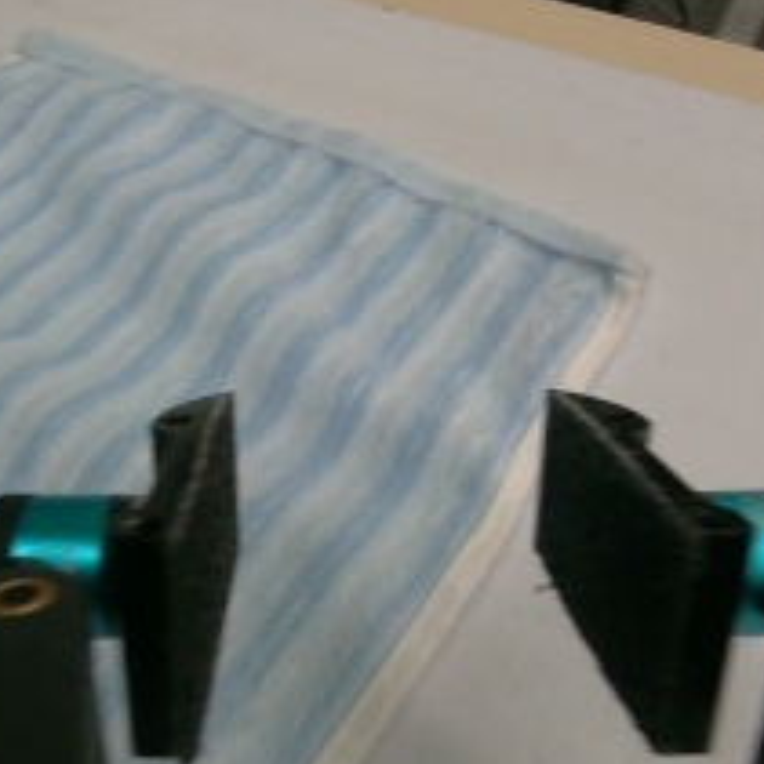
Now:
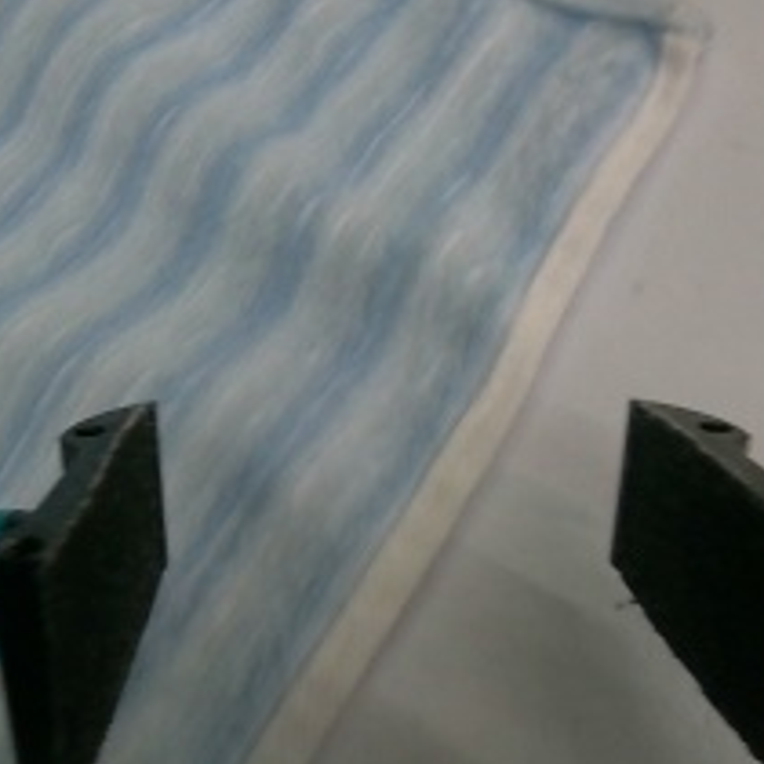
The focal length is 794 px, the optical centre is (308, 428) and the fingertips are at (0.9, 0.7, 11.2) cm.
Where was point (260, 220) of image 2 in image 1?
[323, 390]
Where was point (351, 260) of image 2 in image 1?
[388, 424]
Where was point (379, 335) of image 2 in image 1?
[406, 480]
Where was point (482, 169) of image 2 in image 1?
[482, 364]
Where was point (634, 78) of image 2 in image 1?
[593, 304]
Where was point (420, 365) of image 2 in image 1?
[436, 504]
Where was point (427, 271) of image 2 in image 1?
[443, 437]
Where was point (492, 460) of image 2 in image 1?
[484, 577]
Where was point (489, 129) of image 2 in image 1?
[488, 334]
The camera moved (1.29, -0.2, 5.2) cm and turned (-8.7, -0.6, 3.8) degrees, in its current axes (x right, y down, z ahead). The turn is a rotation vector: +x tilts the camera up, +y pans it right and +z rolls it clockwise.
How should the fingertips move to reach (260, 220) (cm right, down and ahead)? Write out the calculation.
Match in image 1: (323, 390)
Lens distortion: small
Without the rotation = (323, 390) rotated by (8.7, 0.6, -3.8) degrees = (325, 266)
Parallax in x = 325 − 260 = 65 px
Pixels from centre = 325 − 308 = 17 px
Depth = (focal length × move right − pixels from centre × move ahead) ÷ parallax = (794 × 1.29 − 17 × 5.2) ÷ 65 = (1024.26 − 88.4) ÷ 65 = 935.86 ÷ 65 = 14.4 cm
Right of the camera = (x − centre x) × depth ÷ focal length = (260 − 308) × 14.4 ÷ 794 = -0.9 cm
Down from the camera = (y − centre y) × depth ÷ focal length = (220 − 428) × 14.4 ÷ 794 = -3.8 cm
From the fingertips = (right, down, depth) − fingertips = (-0.9, -3.8, 14.4) − (0.9, 0.7, 11.2) = (-1.8, -4.5, 3.2) cm
Is that point where the fingertips would close? no
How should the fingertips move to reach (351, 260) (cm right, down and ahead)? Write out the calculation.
Match in image 1: (388, 424)
Lens distortion: small
Without the rotation = (388, 424) rotated by (8.7, 0.6, -3.8) degrees = (393, 297)
Parallax in x = 393 − 351 = 42 px
Pixels from centre = 393 − 308 = 85 px
Depth = (focal length × move right − pixels from centre × move ahead) ÷ parallax = (794 × 1.29 − 85 × 5.2) ÷ 42 = (1024.26 − 442) ÷ 42 = 582.26 ÷ 42 = 13.9 cm
Right of the camera = (x − centre x) × depth ÷ focal length = (351 − 308) × 13.9 ÷ 794 = 0.8 cm
Down from the camera = (y − centre y) × depth ÷ focal length = (260 − 428) × 13.9 ÷ 794 = -2.9 cm
From the fingertips = (right, down, depth) − fingertips = (0.8, -2.9, 13.9) − (0.9, 0.7, 11.2) = (-0.1, -3.6, 2.7) cm
Is that point where the fingertips would close? no
